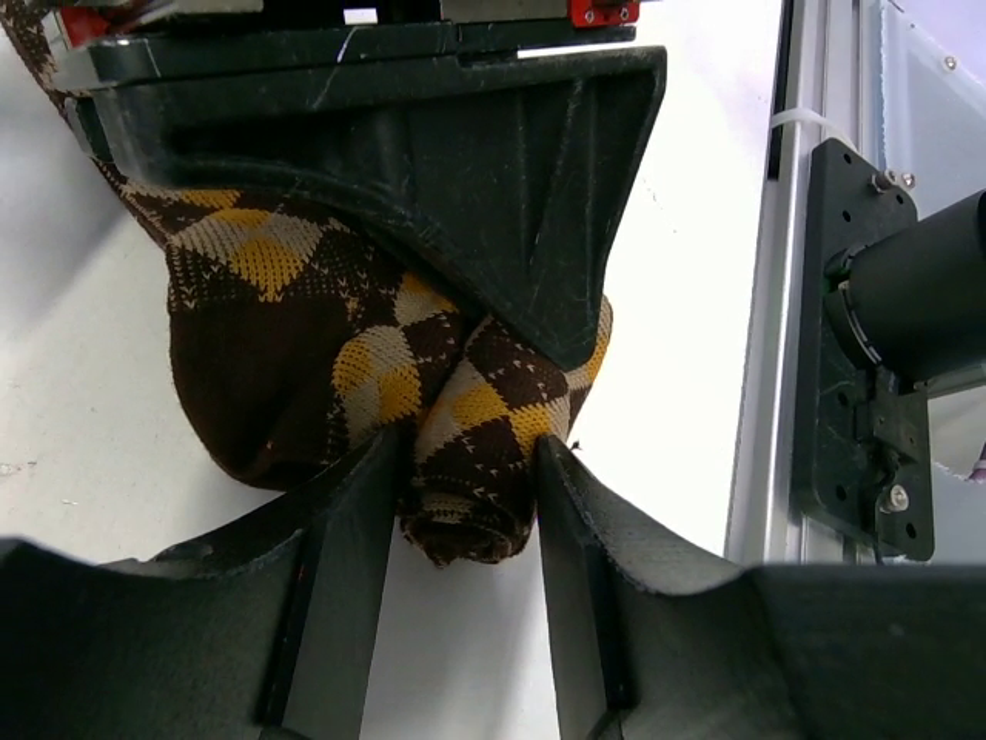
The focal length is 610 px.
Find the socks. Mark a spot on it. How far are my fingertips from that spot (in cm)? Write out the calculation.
Where the fingertips would meet: at (466, 445), depth ≈ 14.9 cm
Socks: at (270, 347), depth ≈ 13.8 cm
Forward = object depth - fingertip depth = 13.8 - 14.9 = -1.1 cm
Right of the fingertips ≈ -4.5 cm
Down from the fingertips ≈ -2.4 cm
Distance = √(forward² + right² + down²) = √((-1.1)² + (-4.5)² + (-2.4)²) = 5.2 cm
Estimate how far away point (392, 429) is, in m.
0.146
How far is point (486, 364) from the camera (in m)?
0.151
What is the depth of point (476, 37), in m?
0.096
